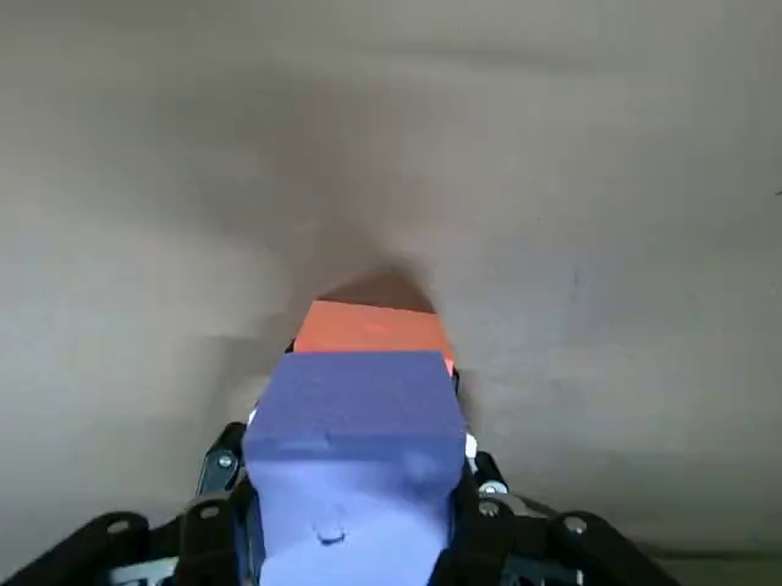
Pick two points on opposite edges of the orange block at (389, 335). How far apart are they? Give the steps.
Actual span ≈ 6.5 cm
Edges: (303, 323), (448, 344)
Span in pixels = √((448 − 303)² + (344 − 323)²) = 147 px
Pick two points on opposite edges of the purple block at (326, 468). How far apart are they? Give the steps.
Actual span ≈ 5.4 cm
Edges: (248, 468), (461, 468)
Span in pixels = 461 − 248 = 213 px
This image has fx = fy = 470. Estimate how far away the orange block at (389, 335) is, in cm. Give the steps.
Distance = focal length × actual span / span in pixels = 470 × 6.5 / 147 = 20.8 cm
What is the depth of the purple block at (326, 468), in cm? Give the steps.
Distance = focal length × actual span / span in pixels = 470 × 5.4 / 213 = 11.9 cm
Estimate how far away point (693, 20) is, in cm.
20.5
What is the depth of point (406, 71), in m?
0.21
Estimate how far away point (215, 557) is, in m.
0.09
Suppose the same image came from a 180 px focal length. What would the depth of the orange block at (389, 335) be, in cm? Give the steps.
Distance = focal length × actual span / span in pixels = 180 × 6.5 / 147 = 8.0 cm
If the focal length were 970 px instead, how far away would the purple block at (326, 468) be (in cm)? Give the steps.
Distance = focal length × actual span / span in pixels = 970 × 5.4 / 213 = 24.6 cm
